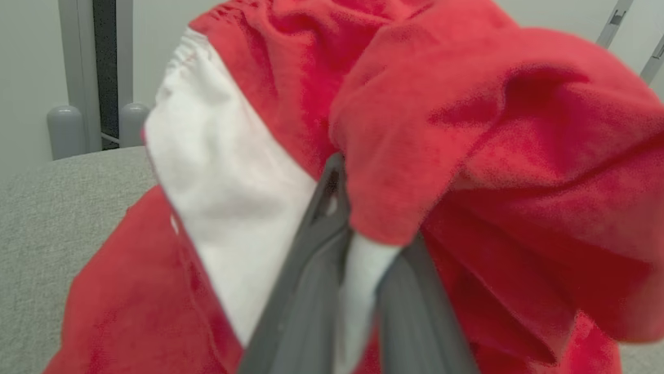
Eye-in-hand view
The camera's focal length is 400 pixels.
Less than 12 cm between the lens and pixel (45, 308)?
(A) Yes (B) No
(B)

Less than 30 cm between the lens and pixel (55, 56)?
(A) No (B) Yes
(A)

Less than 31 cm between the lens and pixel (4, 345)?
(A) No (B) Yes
(B)

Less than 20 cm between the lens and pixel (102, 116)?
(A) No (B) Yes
(A)

